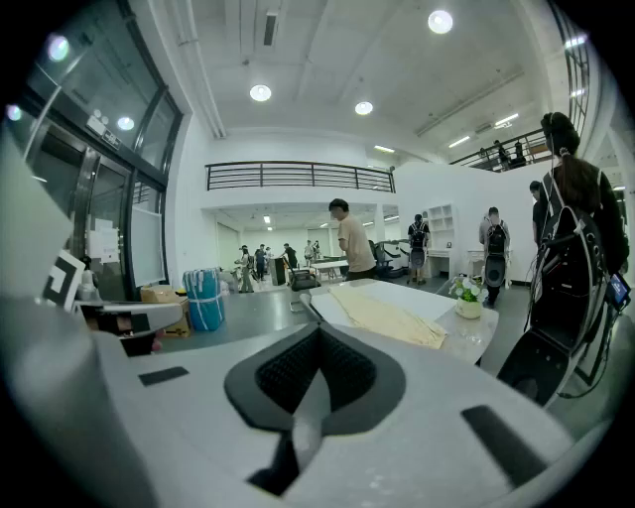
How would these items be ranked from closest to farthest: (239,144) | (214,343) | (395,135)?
(214,343), (239,144), (395,135)

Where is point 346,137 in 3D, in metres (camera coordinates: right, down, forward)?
(1.018, -4.126, 4.772)

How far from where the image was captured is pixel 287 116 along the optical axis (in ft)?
13.159

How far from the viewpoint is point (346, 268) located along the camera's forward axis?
10.736ft

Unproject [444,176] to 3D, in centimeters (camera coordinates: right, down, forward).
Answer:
(343.4, -199.8, 318.2)

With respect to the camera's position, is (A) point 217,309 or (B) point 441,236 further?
(B) point 441,236

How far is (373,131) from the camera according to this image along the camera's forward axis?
4.969m

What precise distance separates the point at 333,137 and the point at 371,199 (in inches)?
107.01

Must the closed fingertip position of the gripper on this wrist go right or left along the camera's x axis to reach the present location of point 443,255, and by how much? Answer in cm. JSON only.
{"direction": "right", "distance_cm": 314.1}

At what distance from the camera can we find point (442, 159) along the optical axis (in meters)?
6.036

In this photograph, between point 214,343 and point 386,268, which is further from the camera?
point 386,268

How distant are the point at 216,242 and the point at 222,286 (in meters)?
1.658

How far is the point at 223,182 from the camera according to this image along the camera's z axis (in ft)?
12.215

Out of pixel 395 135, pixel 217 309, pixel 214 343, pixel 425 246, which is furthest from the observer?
pixel 395 135

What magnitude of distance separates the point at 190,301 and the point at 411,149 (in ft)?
29.429

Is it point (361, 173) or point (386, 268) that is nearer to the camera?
point (386, 268)

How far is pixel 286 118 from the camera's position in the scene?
157.85 inches

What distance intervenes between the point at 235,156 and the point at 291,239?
14.592 feet

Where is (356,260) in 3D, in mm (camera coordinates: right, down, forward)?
(453, 144, 1780)

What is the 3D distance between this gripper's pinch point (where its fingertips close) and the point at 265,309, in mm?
3142

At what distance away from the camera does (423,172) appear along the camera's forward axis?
12.502ft

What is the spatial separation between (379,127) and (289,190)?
4908 millimetres

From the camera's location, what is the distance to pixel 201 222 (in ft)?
11.636

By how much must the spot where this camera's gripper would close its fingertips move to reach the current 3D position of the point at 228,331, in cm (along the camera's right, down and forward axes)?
(-133.4, 118.3, 174.9)

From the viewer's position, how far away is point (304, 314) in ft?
8.162

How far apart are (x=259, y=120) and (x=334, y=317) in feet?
18.984

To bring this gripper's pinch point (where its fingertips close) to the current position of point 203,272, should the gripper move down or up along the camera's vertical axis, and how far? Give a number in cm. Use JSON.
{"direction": "down", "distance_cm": 29.2}
